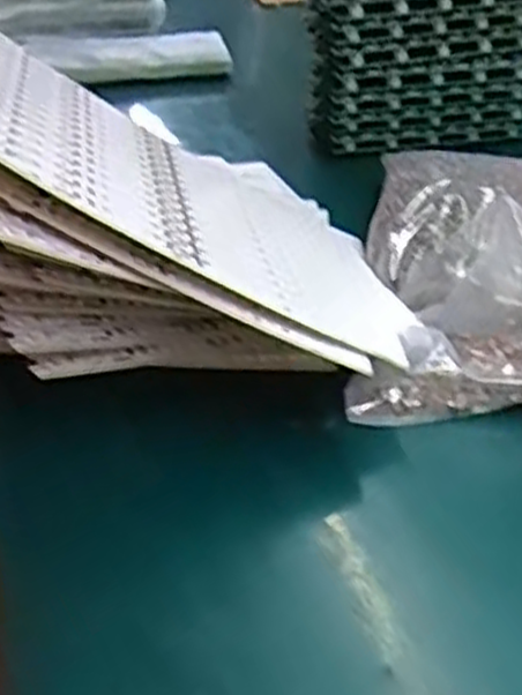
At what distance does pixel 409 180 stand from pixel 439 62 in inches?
8.35

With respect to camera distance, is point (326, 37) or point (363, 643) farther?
point (326, 37)

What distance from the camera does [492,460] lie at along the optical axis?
1.917 feet

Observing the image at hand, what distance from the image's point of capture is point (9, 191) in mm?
506

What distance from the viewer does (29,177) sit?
48.5 cm

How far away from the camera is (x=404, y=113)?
3.059 ft

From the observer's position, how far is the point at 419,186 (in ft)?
2.443

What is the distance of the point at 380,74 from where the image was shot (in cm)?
89.8

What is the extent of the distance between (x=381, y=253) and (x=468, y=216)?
0.242ft

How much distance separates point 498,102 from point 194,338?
50.0 cm

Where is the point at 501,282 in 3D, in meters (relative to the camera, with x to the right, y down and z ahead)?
(0.178, -0.048, 0.660)

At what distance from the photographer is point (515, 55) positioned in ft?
3.060

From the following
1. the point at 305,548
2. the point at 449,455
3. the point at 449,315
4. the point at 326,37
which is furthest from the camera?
the point at 326,37

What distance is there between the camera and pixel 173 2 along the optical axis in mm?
1583

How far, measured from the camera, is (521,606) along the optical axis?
47.5 cm

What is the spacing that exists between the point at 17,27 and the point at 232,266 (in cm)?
83.5

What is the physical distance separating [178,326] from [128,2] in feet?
2.689

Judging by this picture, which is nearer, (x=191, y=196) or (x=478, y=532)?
(x=478, y=532)

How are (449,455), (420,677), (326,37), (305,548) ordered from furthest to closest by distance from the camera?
(326,37)
(449,455)
(305,548)
(420,677)

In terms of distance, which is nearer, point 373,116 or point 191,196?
point 191,196

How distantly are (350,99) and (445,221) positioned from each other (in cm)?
25.4

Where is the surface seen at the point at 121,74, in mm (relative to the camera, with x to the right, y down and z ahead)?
(-170, -334, 1110)

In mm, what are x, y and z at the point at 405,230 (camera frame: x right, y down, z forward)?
(117, -94, 722)
